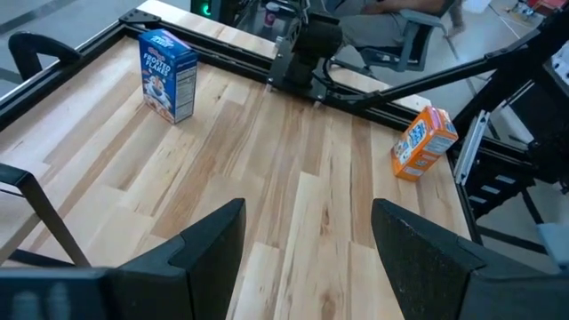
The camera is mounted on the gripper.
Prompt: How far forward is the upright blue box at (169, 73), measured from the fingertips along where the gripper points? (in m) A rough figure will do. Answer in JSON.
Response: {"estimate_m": 0.33}

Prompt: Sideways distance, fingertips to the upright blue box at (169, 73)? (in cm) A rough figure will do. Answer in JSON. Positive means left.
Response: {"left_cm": 18}

